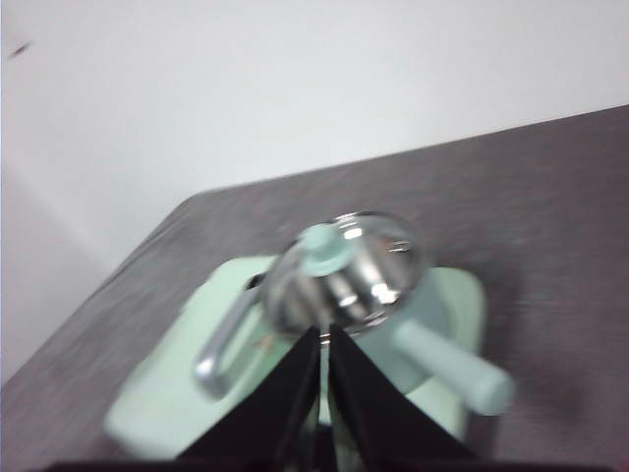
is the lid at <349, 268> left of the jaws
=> No
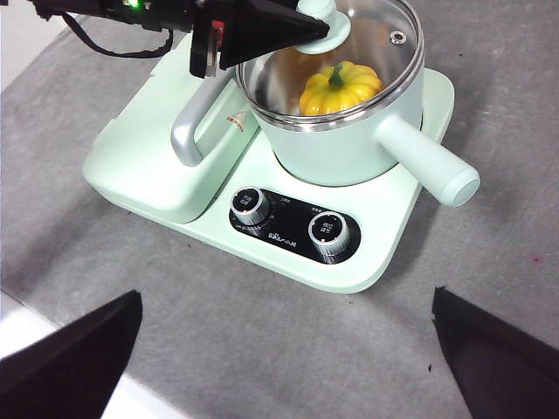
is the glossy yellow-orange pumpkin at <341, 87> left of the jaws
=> No
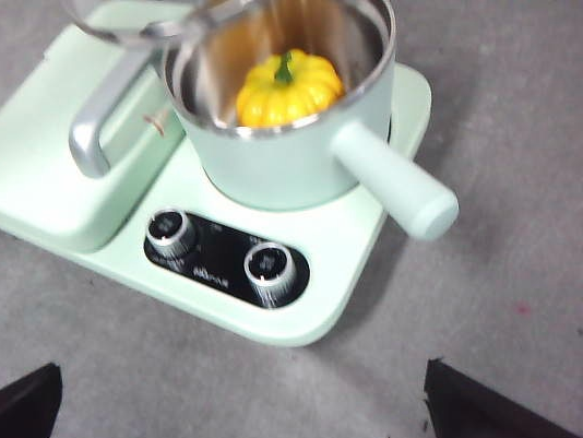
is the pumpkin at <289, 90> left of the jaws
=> No
